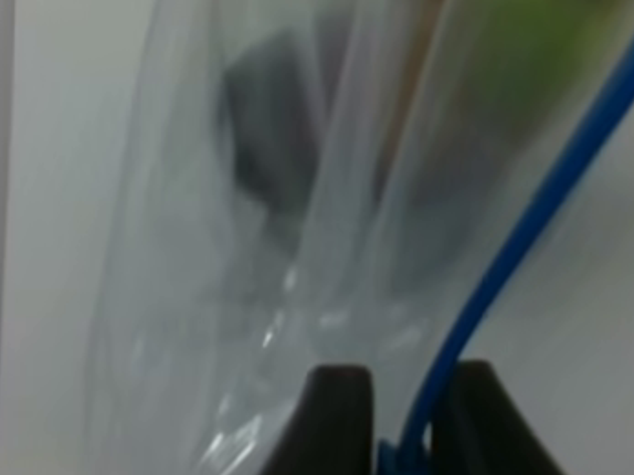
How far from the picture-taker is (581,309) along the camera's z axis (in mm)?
205

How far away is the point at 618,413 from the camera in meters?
0.202

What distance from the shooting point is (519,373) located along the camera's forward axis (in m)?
0.214

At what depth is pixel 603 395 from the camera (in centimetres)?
20.4

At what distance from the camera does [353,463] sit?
3.94 inches

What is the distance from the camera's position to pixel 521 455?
100 mm

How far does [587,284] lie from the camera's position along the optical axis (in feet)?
0.669

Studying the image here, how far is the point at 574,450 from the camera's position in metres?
0.208
